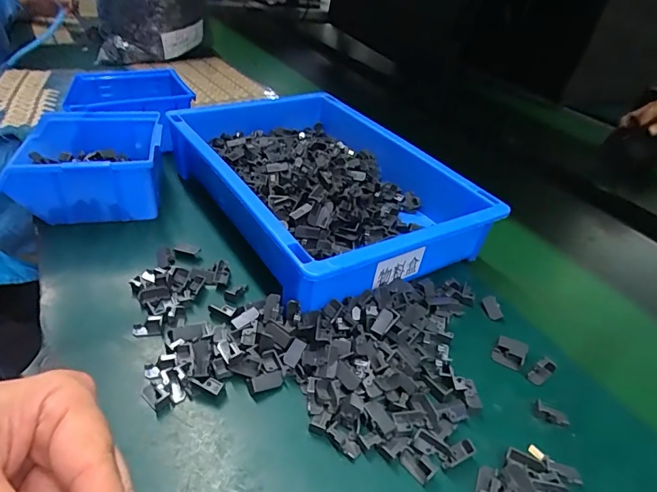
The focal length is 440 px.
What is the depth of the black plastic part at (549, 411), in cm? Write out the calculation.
Edges: (532, 404), (569, 425)
True size: about 2.9 cm
Size in the image = sqrt((569 - 532)^2 + (425 - 404)^2) = 43 px
Depth = focal length * true size / size in the image = 440 * 2.9 / 43 = 29.7 cm
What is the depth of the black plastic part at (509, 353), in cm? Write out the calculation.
Edges: (494, 347), (525, 360)
True size: about 2.6 cm
Size in the image = sqrt((525 - 494)^2 + (360 - 347)^2) = 34 px
Depth = focal length * true size / size in the image = 440 * 2.6 / 34 = 33.6 cm
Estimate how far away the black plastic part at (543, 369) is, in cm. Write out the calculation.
Edges: (551, 360), (531, 383)
True size: about 2.2 cm
Size in the image = sqrt((551 - 531)^2 + (383 - 360)^2) = 30 px
Depth = focal length * true size / size in the image = 440 * 2.2 / 30 = 32.3 cm
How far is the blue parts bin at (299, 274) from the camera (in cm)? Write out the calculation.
Edges: (172, 110), (429, 272)
True size: about 31.6 cm
Size in the image = sqrt((429 - 172)^2 + (272 - 110)^2) = 304 px
Depth = focal length * true size / size in the image = 440 * 31.6 / 304 = 45.7 cm
